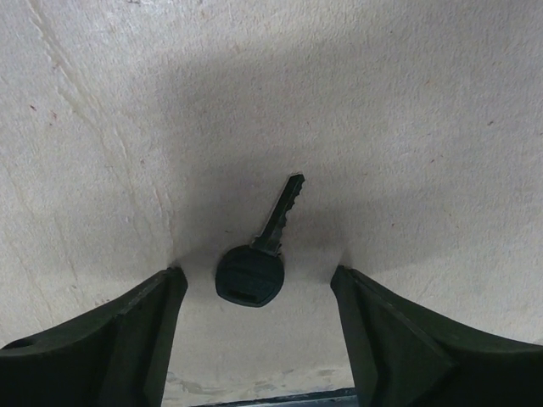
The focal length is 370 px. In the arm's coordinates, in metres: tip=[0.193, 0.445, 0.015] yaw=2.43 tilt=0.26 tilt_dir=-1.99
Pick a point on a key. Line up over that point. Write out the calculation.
Key: pixel (249, 271)
Going straight down, the gripper lands at: (259, 273)
Offset right in the image ~ -0.005 m
Offset up in the image ~ 0.004 m
Image right, in the arm's axes = (cos(yaw), sin(yaw)) = (cos(2.43), sin(2.43)) = (-0.757, 0.653)
Image up, in the arm's axes = (-sin(yaw), cos(yaw)) = (-0.653, -0.757)
Move = offset right * image right + offset up * image up = -0.005 * (-0.757, 0.653) + 0.004 * (-0.653, -0.757) = (0.001, -0.006) m
Target = tip + move = (0.193, 0.445) + (0.001, -0.006) = (0.194, 0.439) m
Length of the move = sqrt(0.001**2 + (-0.006)**2) = 0.006 m
Lined up before the move (within 0.02 m)? 0.006 < 0.02, so yes
